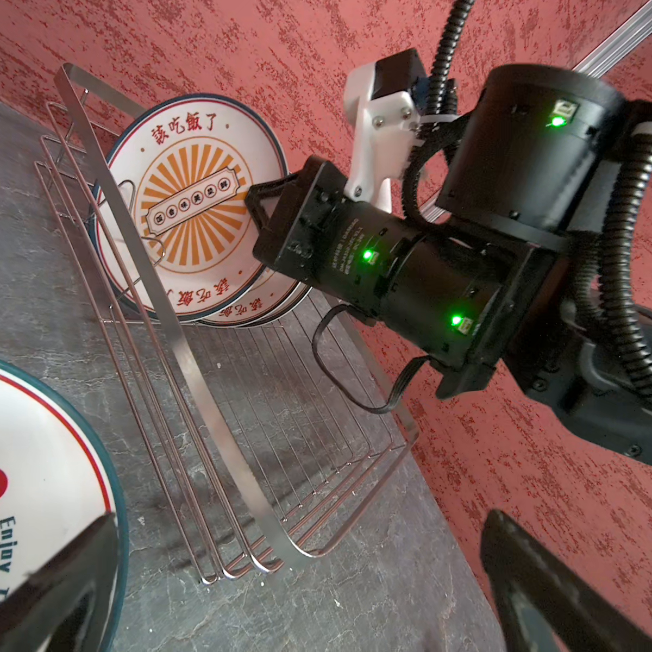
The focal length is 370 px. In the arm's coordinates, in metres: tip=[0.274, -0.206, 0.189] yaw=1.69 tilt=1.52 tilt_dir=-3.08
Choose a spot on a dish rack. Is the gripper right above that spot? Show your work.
Dish rack: pixel (273, 460)
Where the gripper would land: below the picture
Error right in the picture ≈ 0.147 m
Error up in the picture ≈ 0.213 m
Picture right, in the arm's axes = (cos(yaw), sin(yaw)) = (cos(1.69), sin(1.69)) = (-0.119, 0.993)
Picture up, in the arm's axes = (-sin(yaw), cos(yaw)) = (-0.993, -0.119)
Move = error right · picture right + error up · picture up = 0.147 · (-0.119, 0.993) + 0.213 · (-0.993, -0.119) = (-0.229, 0.121) m
Target = tip + move = (0.274, -0.206) + (-0.229, 0.121) = (0.045, -0.085) m
Distance to move = √((-0.229)² + 0.121²) = 0.259 m
Lined up (within 0.02 m)? 0.259 ≥ 0.02, so no
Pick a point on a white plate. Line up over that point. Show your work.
White plate: pixel (197, 150)
Where the gripper would land: below the picture
Error right in the picture ≈ -0.094 m
Error up in the picture ≈ 0.292 m
Picture right, in the arm's axes = (cos(yaw), sin(yaw)) = (cos(1.69), sin(1.69)) = (-0.119, 0.993)
Picture up, in the arm's axes = (-sin(yaw), cos(yaw)) = (-0.993, -0.119)
Move = error right · picture right + error up · picture up = -0.094 · (-0.119, 0.993) + 0.292 · (-0.993, -0.119) = (-0.279, -0.128) m
Target = tip + move = (0.274, -0.206) + (-0.279, -0.128) = (-0.005, -0.334) m
Distance to move = √((-0.279)² + (-0.128)²) = 0.307 m
Lined up before the move (within 0.02 m)? 0.307 ≥ 0.02, so no
